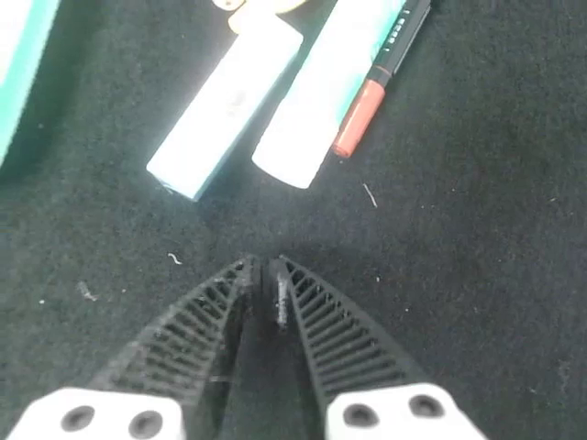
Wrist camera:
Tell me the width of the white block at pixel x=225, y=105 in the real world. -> 1.7 cm
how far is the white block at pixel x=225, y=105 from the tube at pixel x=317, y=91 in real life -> Around 2.9 cm.
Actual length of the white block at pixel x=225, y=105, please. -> Around 6.3 cm, longest side.
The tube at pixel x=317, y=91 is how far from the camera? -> The depth is 13.1 cm.
